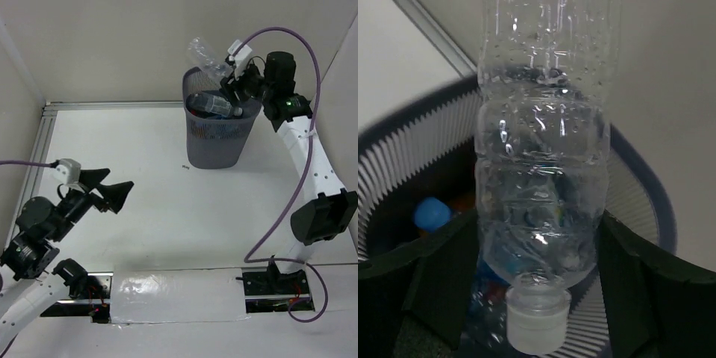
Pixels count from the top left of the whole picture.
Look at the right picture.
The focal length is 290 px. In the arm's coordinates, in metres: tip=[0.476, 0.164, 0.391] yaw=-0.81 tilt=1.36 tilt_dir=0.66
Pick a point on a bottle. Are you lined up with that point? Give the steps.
Bottle: pixel (540, 156)
Spot straight below the gripper: (537, 214)
Offset right in the picture ≈ -0.010 m
Offset up in the picture ≈ 0.017 m
Picture right, in the arm's axes = (cos(yaw), sin(yaw)) = (cos(-0.81), sin(-0.81)) = (0.689, -0.724)
Picture up, in the arm's axes = (-sin(yaw), cos(yaw)) = (0.724, 0.689)
Move = offset right * picture right + offset up * picture up = -0.010 * (0.689, -0.724) + 0.017 * (0.724, 0.689) = (0.005, 0.019) m
New position = tip + move = (0.476, 0.164) + (0.005, 0.019) = (0.481, 0.183) m
Distance to move = sqrt(0.005^2 + 0.019^2) = 0.01965 m
Lined up (within 0.02 m)? 0.01965 < 0.02, so yes
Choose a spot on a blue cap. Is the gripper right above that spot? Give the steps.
Blue cap: pixel (432, 213)
Spot straight below the gripper: (537, 214)
Offset right in the picture ≈ -0.044 m
Offset up in the picture ≈ 0.046 m
Picture right, in the arm's axes = (cos(yaw), sin(yaw)) = (cos(-0.81), sin(-0.81)) = (0.689, -0.724)
Picture up, in the arm's axes = (-sin(yaw), cos(yaw)) = (0.724, 0.689)
Move = offset right * picture right + offset up * picture up = -0.044 * (0.689, -0.724) + 0.046 * (0.724, 0.689) = (0.003, 0.064) m
New position = tip + move = (0.476, 0.164) + (0.003, 0.064) = (0.479, 0.228) m
Distance to move = sqrt(0.003^2 + 0.064^2) = 0.064 m
Lined up (within 0.02 m)? 0.064 >= 0.02, so no
